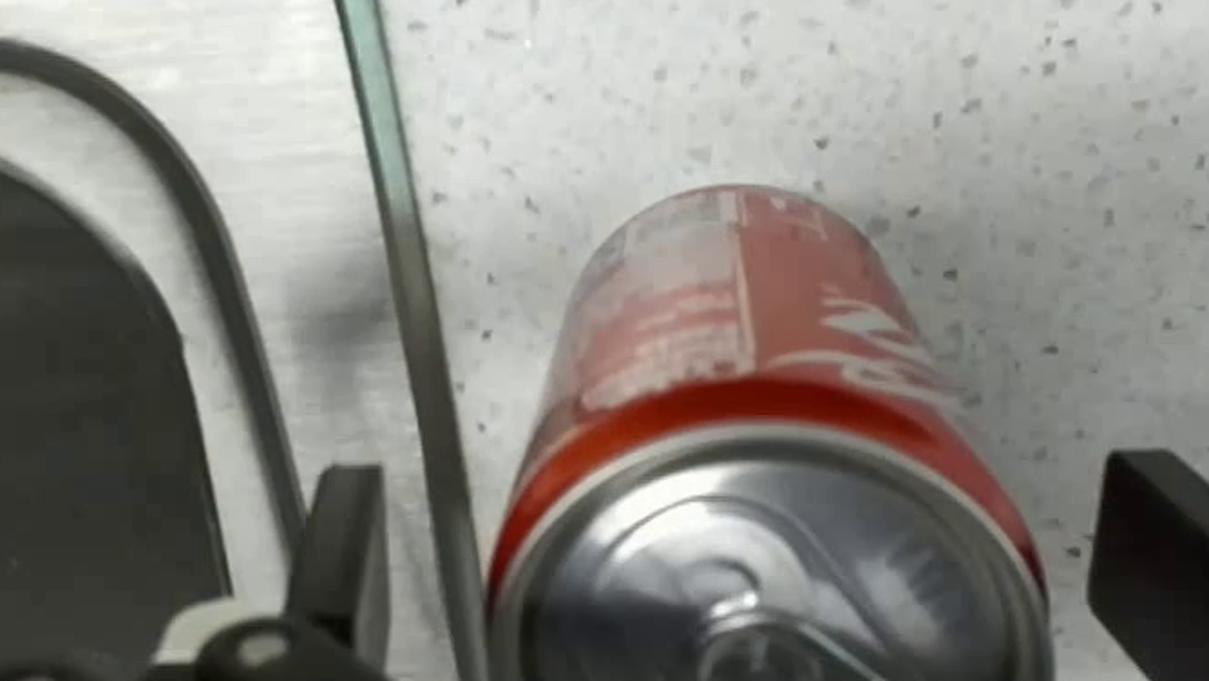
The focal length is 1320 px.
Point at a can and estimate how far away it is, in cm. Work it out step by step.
Pixel: (764, 575)
Opposite edges: (512, 498), (997, 482)
Apparent span = sqrt((997 - 512)**2 + (498 - 482)**2) = 485 px
Actual span ~ 4.9 cm
Depth = focal length * actual span / apparent span = 1320 * 4.9 / 485 = 13.3 cm
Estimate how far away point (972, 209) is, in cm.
21.2
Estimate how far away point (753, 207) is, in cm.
19.6
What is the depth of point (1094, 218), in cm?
21.0
